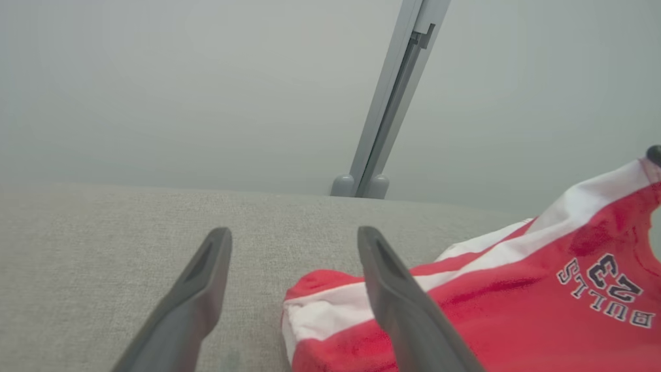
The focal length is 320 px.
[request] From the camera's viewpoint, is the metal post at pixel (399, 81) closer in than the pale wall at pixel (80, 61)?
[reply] Nope.
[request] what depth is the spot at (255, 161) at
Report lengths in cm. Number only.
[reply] 54.3
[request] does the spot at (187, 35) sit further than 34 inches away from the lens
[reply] Nope.
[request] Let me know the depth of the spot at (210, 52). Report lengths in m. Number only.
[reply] 0.437
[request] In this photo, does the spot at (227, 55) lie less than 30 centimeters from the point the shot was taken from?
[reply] Nope.
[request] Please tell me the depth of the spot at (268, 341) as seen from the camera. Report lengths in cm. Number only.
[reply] 15.1
